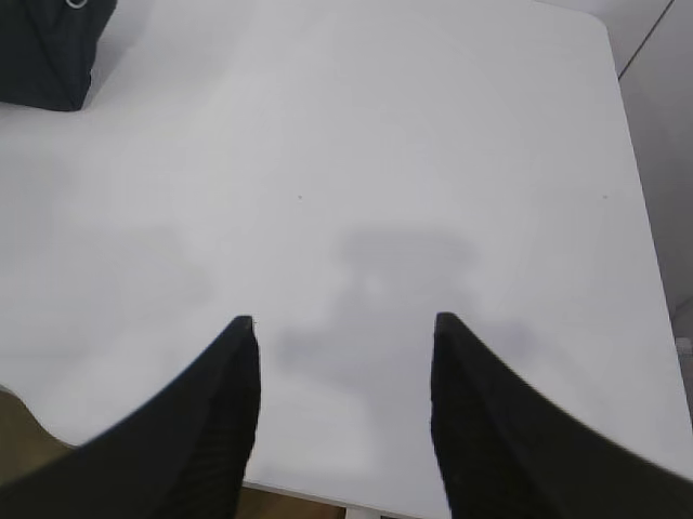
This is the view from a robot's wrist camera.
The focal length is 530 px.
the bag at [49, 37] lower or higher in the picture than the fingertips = higher
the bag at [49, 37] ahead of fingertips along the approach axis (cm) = 32.2
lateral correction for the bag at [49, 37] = left
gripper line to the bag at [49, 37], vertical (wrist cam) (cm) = up 4.7
